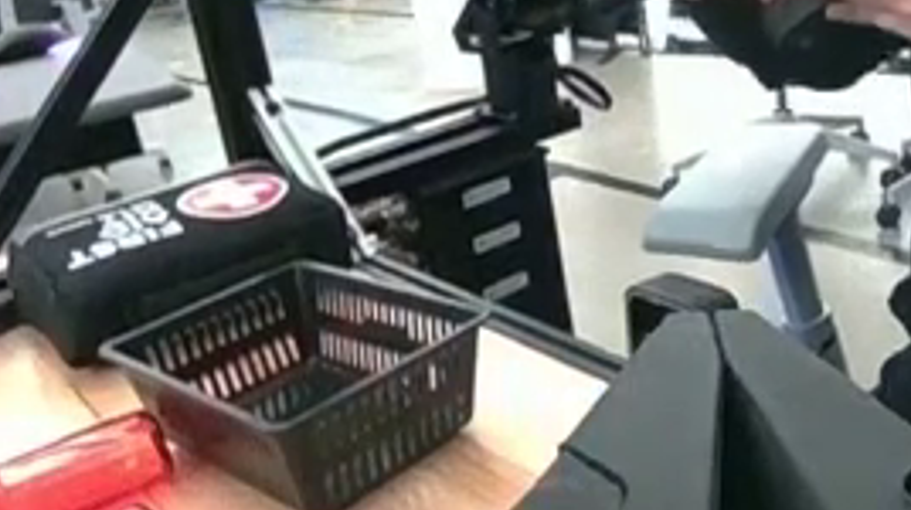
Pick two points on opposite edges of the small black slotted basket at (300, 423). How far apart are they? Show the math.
Physical size: about 14.3 cm
Opposite edges: (186, 442), (482, 313)
Apparent size = sqrt((482 - 186)^2 + (442 - 313)^2) = 323 px
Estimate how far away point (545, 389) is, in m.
0.52
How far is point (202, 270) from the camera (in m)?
0.64
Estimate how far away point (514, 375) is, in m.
0.54
